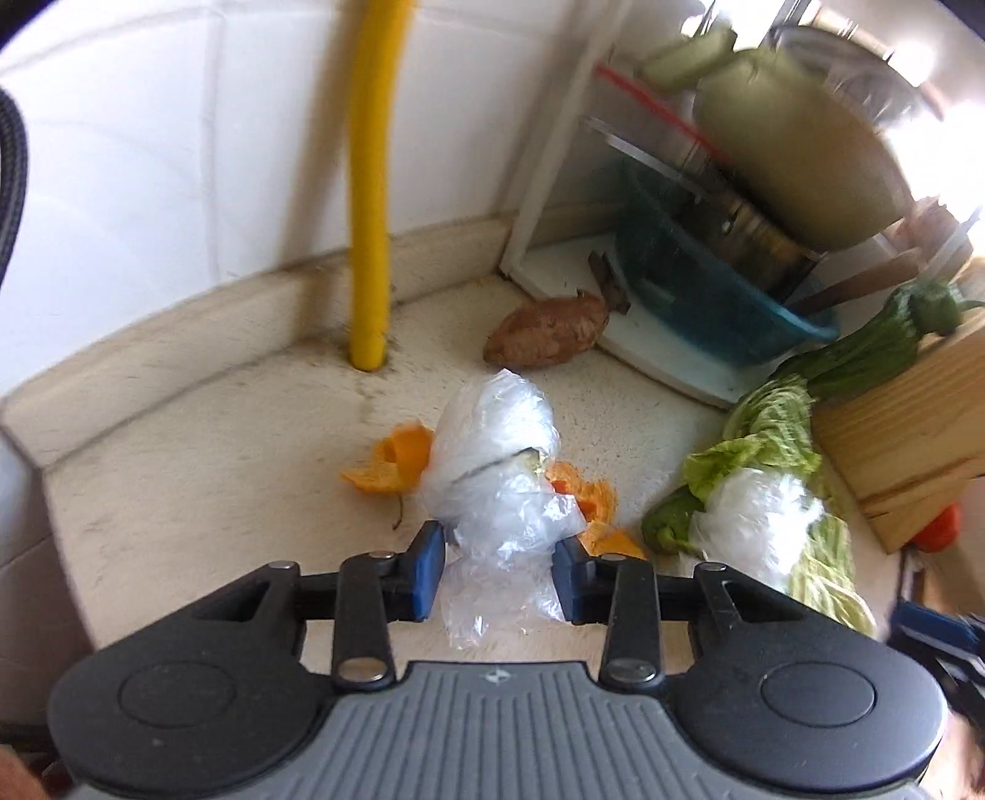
**Question:** Knock the sweet potato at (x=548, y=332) into the wooden knife block at (x=867, y=437): which way does the wooden knife block at (x=867, y=437) go on camera, left or right?
**Answer:** Right.

**Question:** A person facing the same way as the camera: which side of the wooden knife block at (x=867, y=437) is the sweet potato on for them, right or left?
**Answer:** Left.

